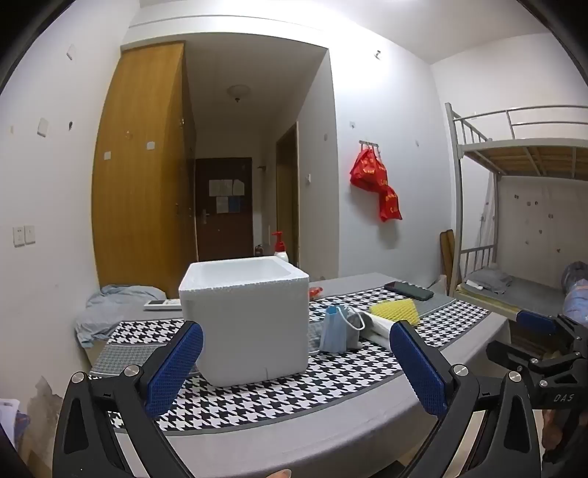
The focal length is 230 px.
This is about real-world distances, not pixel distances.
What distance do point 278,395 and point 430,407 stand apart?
269 mm

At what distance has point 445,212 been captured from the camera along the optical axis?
213.9 cm

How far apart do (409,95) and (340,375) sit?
103.75 inches

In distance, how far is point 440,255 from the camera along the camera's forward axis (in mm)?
2200

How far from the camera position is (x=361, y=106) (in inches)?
61.81

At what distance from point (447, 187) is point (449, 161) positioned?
0.348 metres

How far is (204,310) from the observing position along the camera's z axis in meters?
0.262

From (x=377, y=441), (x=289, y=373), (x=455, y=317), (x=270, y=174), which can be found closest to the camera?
(x=377, y=441)

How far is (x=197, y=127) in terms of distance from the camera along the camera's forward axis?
10.375 feet

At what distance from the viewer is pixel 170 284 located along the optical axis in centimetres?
149.5

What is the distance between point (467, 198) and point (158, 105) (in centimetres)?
306.0

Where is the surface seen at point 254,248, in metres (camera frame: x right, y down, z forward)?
(-0.773, -0.134, 4.152)

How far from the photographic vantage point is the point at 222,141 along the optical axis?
3.608 m

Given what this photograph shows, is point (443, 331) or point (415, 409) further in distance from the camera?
point (443, 331)

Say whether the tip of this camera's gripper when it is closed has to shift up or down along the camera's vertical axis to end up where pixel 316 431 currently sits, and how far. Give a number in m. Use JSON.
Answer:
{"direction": "down", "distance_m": 0.175}

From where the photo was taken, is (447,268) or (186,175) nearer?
(447,268)

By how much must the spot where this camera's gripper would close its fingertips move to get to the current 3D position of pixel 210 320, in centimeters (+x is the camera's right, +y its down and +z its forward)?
(-10.8, 4.7, 13.6)

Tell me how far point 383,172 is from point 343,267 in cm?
82.5

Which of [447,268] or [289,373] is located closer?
[289,373]

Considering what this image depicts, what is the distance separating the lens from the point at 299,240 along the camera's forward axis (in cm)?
245.3

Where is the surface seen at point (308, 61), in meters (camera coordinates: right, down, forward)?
(0.126, -1.938, 1.630)

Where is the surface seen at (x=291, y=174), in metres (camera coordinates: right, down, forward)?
(-0.055, -1.070, 2.829)

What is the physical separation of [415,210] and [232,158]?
3.205m

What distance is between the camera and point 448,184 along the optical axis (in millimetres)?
2113

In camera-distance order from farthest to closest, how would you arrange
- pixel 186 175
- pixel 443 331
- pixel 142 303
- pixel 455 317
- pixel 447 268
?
1. pixel 186 175
2. pixel 447 268
3. pixel 142 303
4. pixel 455 317
5. pixel 443 331

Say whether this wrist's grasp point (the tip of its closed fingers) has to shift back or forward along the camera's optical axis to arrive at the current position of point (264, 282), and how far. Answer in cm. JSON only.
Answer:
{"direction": "forward", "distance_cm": 16.4}

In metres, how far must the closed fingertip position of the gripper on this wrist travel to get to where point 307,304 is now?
0.200
